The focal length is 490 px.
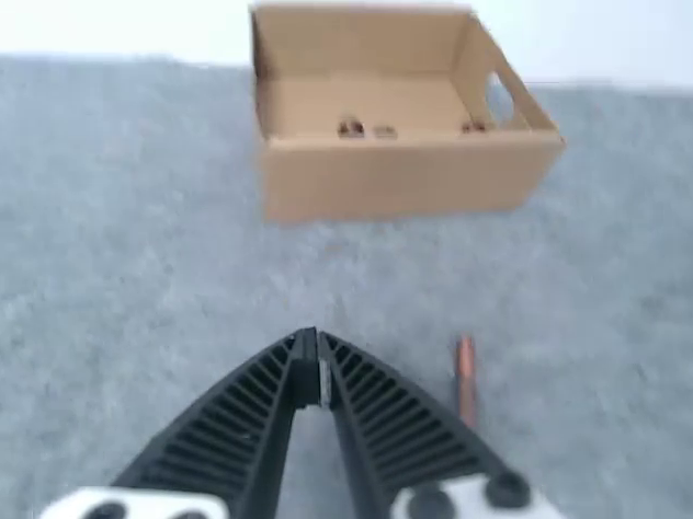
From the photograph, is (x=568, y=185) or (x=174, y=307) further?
(x=568, y=185)

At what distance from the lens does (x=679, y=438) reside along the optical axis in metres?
0.27

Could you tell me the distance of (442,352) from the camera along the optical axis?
0.924ft

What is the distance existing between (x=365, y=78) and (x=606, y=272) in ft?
0.86

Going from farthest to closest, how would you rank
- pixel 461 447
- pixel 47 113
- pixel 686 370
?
pixel 47 113, pixel 686 370, pixel 461 447

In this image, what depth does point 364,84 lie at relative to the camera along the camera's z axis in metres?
0.45

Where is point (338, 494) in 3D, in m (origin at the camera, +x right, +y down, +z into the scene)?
(-0.004, 0.108, 0.229)

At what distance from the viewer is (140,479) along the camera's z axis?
0.251ft

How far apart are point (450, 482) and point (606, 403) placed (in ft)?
0.79

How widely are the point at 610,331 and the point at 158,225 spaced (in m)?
0.29

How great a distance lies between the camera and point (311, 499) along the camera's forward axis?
22.7 centimetres

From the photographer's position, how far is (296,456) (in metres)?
0.24

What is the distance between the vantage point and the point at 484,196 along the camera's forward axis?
341mm

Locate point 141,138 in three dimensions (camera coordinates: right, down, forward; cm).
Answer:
(-15.1, -9.0, 36.8)

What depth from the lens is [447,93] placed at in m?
0.45

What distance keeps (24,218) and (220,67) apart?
0.22 m

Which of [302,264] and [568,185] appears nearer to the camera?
[302,264]

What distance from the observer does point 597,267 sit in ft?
1.10

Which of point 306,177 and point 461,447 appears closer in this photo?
point 461,447

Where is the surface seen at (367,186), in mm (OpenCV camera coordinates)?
(14, -46, 314)

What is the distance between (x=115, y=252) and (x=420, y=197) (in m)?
0.20

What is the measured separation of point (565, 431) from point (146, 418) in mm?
213

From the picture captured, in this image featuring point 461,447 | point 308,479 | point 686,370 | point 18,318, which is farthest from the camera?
point 686,370
